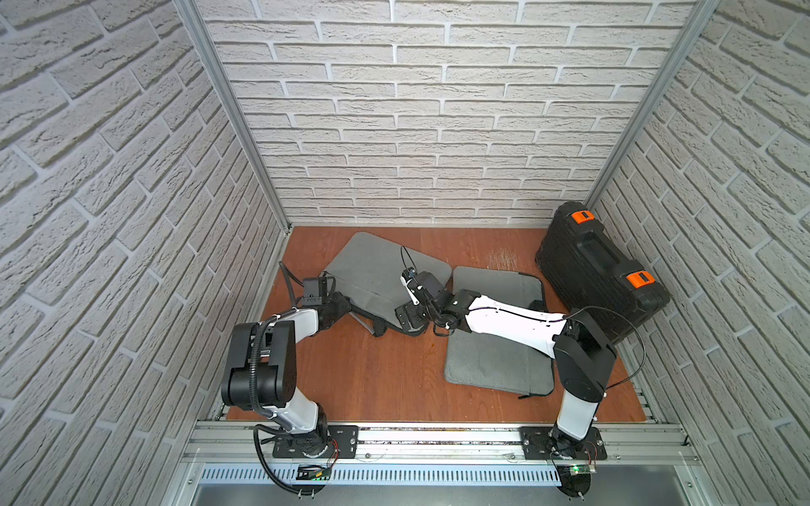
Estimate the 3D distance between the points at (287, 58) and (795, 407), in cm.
131.5
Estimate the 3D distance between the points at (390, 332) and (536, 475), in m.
0.507
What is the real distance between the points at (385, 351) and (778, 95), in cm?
101.4
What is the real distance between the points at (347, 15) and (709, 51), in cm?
85.1
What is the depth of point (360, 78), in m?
0.844
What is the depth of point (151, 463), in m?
0.645
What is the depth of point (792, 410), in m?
0.547
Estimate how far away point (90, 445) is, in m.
0.522
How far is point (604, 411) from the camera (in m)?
0.810
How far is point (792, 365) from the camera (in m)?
0.545
